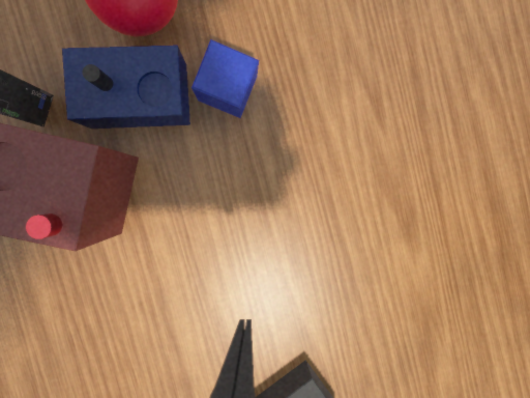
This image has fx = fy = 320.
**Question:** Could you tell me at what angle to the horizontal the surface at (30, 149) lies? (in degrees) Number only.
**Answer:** 0

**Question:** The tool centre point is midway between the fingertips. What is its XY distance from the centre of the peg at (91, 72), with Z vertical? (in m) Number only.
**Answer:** 0.158

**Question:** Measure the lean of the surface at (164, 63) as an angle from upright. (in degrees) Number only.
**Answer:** 90

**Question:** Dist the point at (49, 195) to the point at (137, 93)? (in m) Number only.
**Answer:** 0.083

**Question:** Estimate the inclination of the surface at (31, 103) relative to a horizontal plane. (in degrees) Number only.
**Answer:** 90

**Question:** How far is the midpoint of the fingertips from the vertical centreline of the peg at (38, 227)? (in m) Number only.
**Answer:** 0.114

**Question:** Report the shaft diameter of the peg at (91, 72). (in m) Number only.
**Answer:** 0.010

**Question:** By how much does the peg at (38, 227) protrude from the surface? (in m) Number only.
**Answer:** 0.011

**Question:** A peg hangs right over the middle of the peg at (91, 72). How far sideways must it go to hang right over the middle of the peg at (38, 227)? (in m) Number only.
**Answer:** 0.089

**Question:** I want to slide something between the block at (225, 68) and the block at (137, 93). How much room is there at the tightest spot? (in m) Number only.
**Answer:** 0.007

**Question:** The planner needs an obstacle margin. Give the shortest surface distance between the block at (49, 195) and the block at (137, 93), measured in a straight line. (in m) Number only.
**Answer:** 0.013

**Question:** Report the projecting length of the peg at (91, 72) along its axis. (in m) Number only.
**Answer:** 0.020

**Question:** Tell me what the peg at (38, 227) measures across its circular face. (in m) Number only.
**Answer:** 0.012

